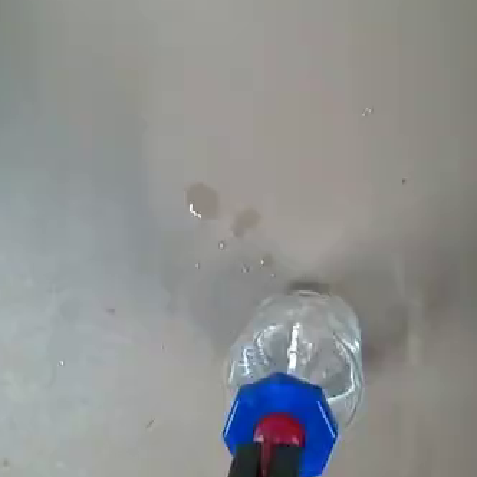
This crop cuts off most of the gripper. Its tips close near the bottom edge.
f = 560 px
[request] How far must the end effector move forward until its tips are level with the bottle near <302, 346>?
A: 0.07 meters B: 0.04 meters
[reply] A
[request] what correction lines the end effector up with the bottle near <302, 346>? horizontal and vertical
Round it.
[reply] 0.01 meters right, 0.02 meters up
